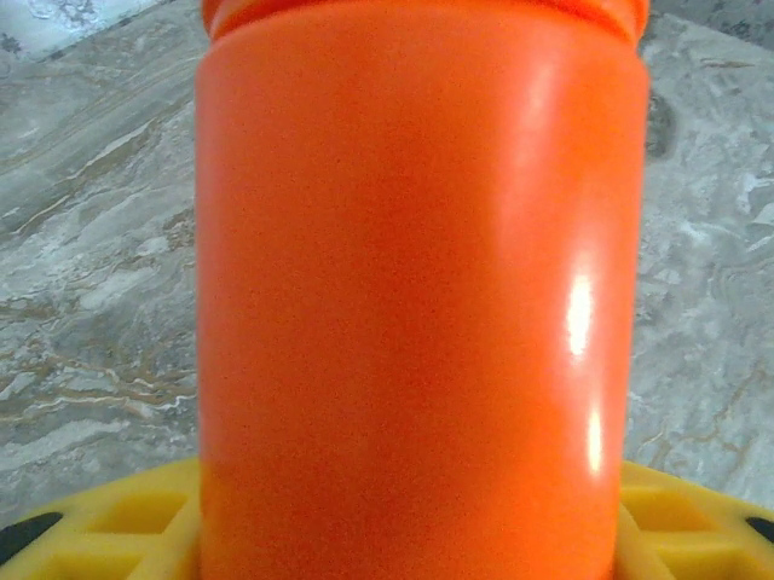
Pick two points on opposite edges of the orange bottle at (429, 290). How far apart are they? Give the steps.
True span ≈ 5.3 cm
Edges: (198, 290), (633, 290)
Span in pixels = 633 - 198 = 435 px
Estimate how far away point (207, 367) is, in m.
0.06
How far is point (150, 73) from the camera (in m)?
0.35
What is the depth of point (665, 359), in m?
0.26
